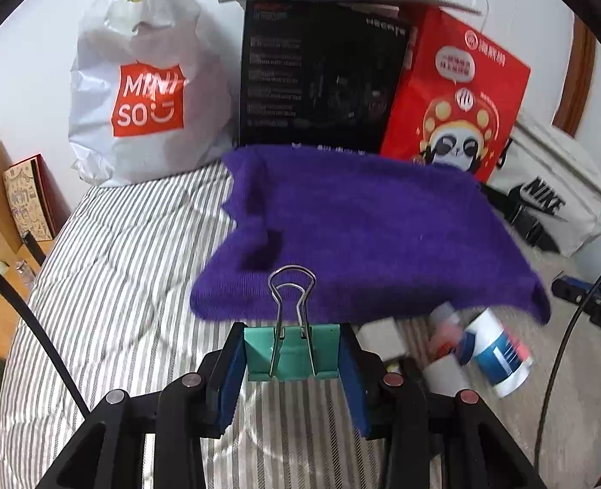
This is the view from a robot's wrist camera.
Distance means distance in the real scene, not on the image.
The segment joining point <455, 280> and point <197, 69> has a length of thirty-one centimetres.
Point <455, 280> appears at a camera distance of nineteen centimetres.
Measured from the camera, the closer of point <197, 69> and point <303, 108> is point <197, 69>.
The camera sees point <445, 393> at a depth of fourteen centimetres.
